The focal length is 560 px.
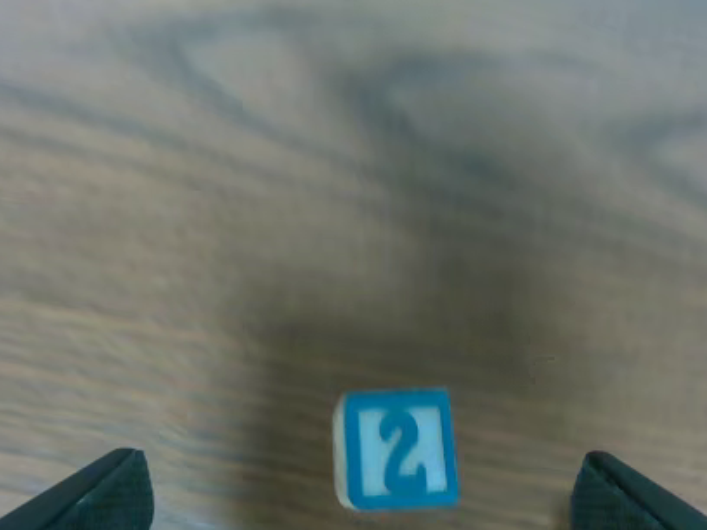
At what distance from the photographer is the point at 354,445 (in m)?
0.150

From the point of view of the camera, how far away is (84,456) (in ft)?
0.558

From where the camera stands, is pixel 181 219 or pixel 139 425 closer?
pixel 139 425

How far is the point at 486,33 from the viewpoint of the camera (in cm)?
25.4

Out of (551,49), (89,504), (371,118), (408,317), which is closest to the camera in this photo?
(89,504)

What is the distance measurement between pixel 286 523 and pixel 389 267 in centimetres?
9.2

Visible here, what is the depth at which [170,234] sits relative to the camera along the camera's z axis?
20.1cm

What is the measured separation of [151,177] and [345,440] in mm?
122

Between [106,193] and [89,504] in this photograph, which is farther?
[106,193]

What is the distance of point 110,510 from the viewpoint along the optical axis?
0.081 m

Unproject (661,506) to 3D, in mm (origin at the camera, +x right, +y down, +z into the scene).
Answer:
(40, 31, 71)

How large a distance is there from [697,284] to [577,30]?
0.128m

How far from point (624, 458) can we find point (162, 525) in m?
0.151

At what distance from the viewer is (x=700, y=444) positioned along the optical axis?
192 mm

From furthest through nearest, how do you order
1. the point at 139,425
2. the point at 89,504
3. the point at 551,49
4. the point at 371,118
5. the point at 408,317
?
the point at 551,49 > the point at 371,118 > the point at 408,317 > the point at 139,425 > the point at 89,504

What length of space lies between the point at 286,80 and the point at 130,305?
0.360 ft

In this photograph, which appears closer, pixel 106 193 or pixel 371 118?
pixel 106 193

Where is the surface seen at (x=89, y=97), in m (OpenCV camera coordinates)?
(-0.102, -0.065, 0.219)

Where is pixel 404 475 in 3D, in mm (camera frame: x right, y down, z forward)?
(14, 56, 148)

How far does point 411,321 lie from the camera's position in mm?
198

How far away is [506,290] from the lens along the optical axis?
20.7cm

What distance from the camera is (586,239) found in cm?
21.8

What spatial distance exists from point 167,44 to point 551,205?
16.9cm
